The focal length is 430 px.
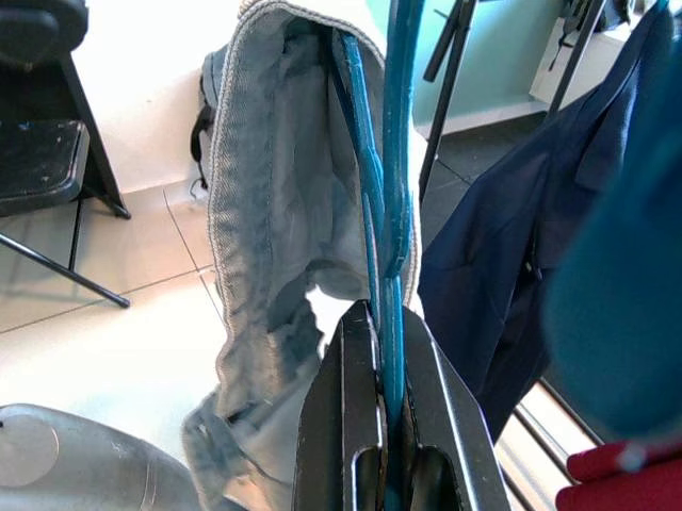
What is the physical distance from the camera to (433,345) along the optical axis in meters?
0.080

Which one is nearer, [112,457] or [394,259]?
[394,259]

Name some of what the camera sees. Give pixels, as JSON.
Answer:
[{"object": "blue hanger", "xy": [396, 159]}]

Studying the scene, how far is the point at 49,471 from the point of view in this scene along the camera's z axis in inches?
12.11

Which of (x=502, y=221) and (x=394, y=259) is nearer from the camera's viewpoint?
(x=394, y=259)

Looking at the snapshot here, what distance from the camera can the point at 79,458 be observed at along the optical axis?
1.065 ft

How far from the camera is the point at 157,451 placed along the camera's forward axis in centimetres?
39.5

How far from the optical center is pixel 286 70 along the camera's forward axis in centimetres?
12.2

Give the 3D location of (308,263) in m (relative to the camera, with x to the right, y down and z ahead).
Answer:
(-0.014, 0.006, 0.167)

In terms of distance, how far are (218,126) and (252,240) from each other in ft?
0.132

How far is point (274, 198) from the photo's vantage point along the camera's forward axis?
142 millimetres

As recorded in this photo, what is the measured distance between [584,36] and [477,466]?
2.644ft

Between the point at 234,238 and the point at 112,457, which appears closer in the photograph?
the point at 234,238

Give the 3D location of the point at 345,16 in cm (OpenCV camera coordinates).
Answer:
(0.0, -5.1, 9.5)

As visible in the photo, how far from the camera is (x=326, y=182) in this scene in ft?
0.524

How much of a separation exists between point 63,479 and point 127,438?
0.060 meters

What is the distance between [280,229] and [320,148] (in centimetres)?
3.2

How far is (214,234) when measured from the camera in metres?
0.134
